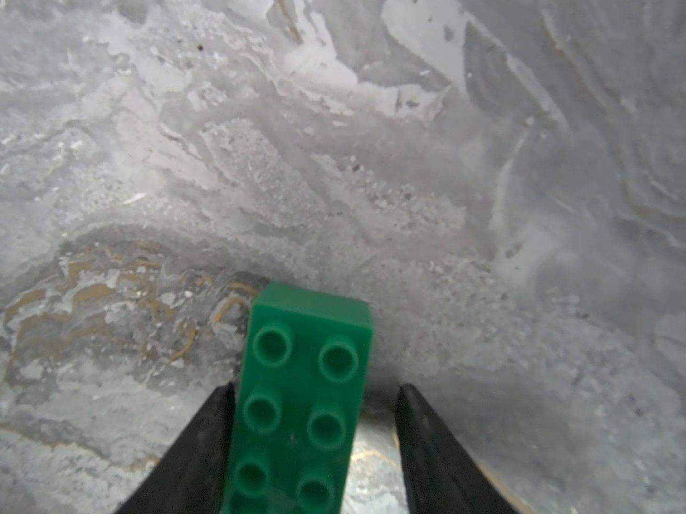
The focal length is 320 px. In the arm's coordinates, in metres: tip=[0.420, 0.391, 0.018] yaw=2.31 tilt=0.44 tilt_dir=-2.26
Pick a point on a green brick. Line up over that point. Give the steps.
Green brick: at (305, 339)
Where the gripper would land: (318, 406)
Error right in the image ~ -0.002 m
Error up in the image ~ 0.025 m
Image right, in the arm's axes = (cos(yaw), sin(yaw)) = (cos(2.31), sin(2.31)) = (-0.674, 0.739)
Image up, in the arm's axes = (-sin(yaw), cos(yaw)) = (-0.739, -0.674)
Move = error right * image right + error up * image up = -0.002 * (-0.674, 0.739) + 0.025 * (-0.739, -0.674) = (-0.017, -0.018) m
Goal = tip + move = (0.420, 0.391) + (-0.017, -0.018) = (0.403, 0.373) m
Length of the move = sqrt((-0.017)**2 + (-0.018)**2) = 0.025 m
Lined up to begin with (within 0.02 m)? 0.025 >= 0.02, so no
